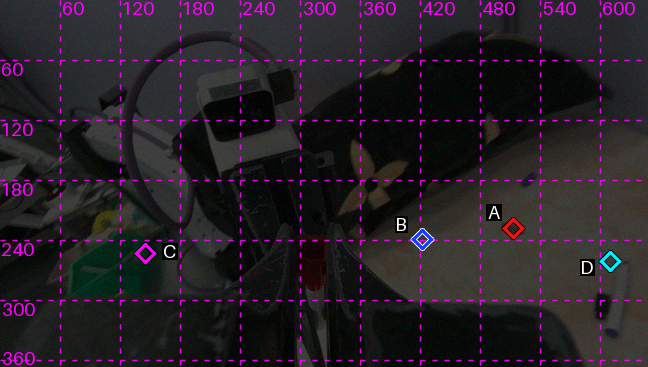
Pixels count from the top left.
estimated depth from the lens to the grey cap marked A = 54.3 cm
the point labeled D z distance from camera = 45.8 cm
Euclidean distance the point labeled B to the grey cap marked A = 15.0 cm
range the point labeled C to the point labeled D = 95.8 cm
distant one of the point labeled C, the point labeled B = The point labeled C
